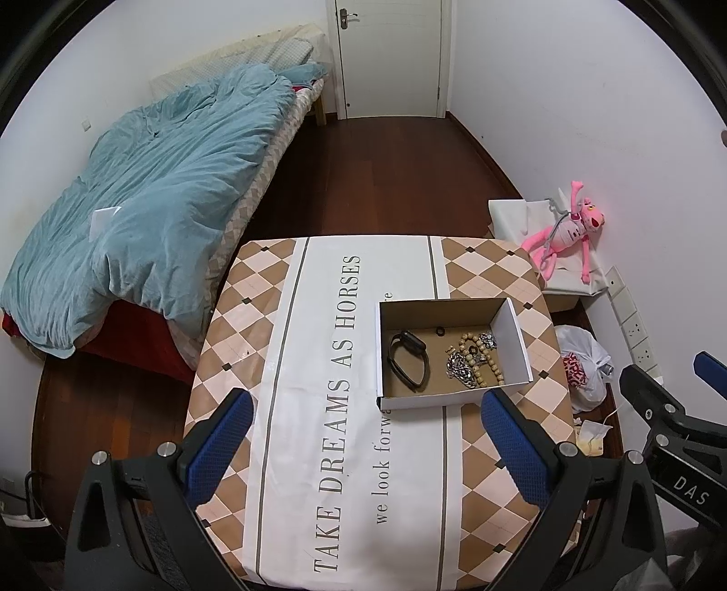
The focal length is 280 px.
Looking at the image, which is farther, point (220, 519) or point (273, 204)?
point (273, 204)

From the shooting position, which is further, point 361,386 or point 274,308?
point 274,308

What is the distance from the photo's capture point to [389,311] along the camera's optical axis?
361mm

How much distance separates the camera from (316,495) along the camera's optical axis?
0.922 feet

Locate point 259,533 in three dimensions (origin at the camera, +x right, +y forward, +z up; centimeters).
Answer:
(-13.4, 24.8, -28.3)

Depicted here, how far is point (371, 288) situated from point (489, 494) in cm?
35.1

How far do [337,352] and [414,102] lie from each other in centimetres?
241.4

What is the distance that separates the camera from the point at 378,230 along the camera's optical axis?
1.187 m

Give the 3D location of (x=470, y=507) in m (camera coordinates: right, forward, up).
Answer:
(0.129, 0.261, -0.244)

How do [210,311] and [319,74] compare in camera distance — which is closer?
[210,311]

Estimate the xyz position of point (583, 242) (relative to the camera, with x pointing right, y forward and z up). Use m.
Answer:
(0.737, 0.713, 0.225)

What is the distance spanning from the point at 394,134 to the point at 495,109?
81.6 centimetres

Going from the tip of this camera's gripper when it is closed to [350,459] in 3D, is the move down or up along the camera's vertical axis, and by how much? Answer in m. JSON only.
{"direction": "down", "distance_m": 0.149}

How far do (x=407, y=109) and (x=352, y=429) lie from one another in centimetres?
251.8

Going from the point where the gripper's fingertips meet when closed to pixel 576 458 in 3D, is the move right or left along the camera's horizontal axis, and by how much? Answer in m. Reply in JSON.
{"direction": "right", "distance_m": 0.064}

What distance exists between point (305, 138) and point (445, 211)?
52.01 inches

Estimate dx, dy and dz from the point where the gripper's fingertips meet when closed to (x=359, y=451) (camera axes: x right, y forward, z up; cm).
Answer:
(-0.7, 18.1, -14.0)

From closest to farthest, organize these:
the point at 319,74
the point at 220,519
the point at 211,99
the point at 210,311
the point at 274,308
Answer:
the point at 220,519, the point at 274,308, the point at 210,311, the point at 211,99, the point at 319,74

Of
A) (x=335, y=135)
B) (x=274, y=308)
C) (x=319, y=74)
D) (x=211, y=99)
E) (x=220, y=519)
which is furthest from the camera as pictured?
(x=335, y=135)

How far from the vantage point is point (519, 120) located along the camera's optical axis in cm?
99.8

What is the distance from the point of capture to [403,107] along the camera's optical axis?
6.364ft

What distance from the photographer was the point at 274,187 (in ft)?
4.695

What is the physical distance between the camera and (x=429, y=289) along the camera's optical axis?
0.439 metres

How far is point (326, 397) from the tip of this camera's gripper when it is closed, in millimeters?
241

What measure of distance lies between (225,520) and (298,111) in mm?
1489

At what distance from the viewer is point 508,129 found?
1128mm

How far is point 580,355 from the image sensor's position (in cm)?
62.8
